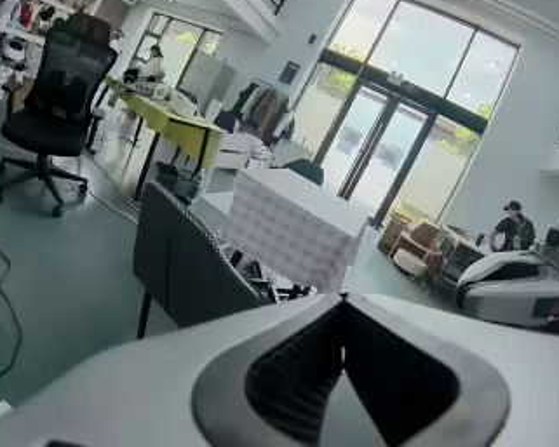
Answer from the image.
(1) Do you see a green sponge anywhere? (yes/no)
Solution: no
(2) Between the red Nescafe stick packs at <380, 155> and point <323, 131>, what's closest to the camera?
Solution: I can't see the red Nescafe stick packs here.
(3) Quick sanity check: the table at <293, 228> more than 1.9 meters out from the camera? (yes/no)
Solution: no
